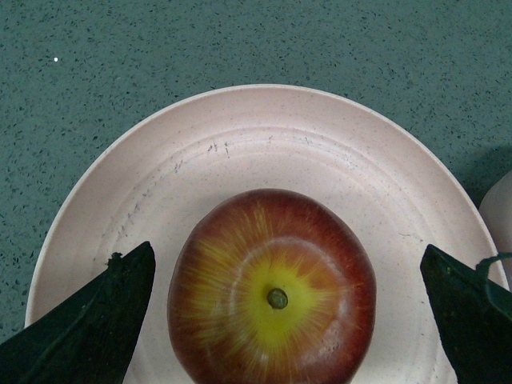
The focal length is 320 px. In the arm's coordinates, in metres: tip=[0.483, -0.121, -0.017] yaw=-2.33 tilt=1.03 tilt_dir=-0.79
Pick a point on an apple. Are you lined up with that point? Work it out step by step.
Apple: at (270, 304)
Where the gripper would land if it went straight down: (287, 254)
Error right in the image ≈ -0.005 m
Error up in the image ≈ -0.015 m
Image right, in the arm's axes = (cos(yaw), sin(yaw)) = (cos(-2.33), sin(-2.33)) = (-0.688, -0.725)
Image up, in the arm's axes = (-sin(yaw), cos(yaw)) = (0.725, -0.688)
Move = error right * image right + error up * image up = -0.005 * (-0.688, -0.725) + (-0.015) * (0.725, -0.688) = (-0.007, 0.014) m
Goal = tip + move = (0.483, -0.121) + (-0.007, 0.014) = (0.476, -0.107) m
Distance to move = sqrt((-0.007)^2 + 0.014^2) = 0.016 m
Lined up (within 0.02 m)? 0.016 < 0.02, so yes
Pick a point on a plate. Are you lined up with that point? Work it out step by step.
Plate: at (226, 142)
Where the gripper would land if it went straight down: (287, 254)
Error right in the image ≈ -0.025 m
Error up in the image ≈ 0.083 m
Image right, in the arm's axes = (cos(yaw), sin(yaw)) = (cos(-2.33), sin(-2.33)) = (-0.688, -0.725)
Image up, in the arm's axes = (-sin(yaw), cos(yaw)) = (0.725, -0.688)
Move = error right * image right + error up * image up = -0.025 * (-0.688, -0.725) + 0.083 * (0.725, -0.688) = (0.077, -0.039) m
Goal = tip + move = (0.483, -0.121) + (0.077, -0.039) = (0.560, -0.160) m
Distance to move = sqrt(0.077^2 + (-0.039)^2) = 0.086 m
Lined up (within 0.02 m)? 0.086 >= 0.02, so no
